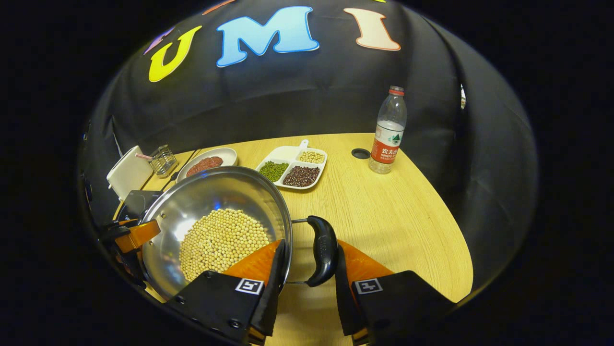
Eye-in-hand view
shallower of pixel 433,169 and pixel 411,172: Pixel 411,172
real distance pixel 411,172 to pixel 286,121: 45.2cm
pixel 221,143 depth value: 56.8cm
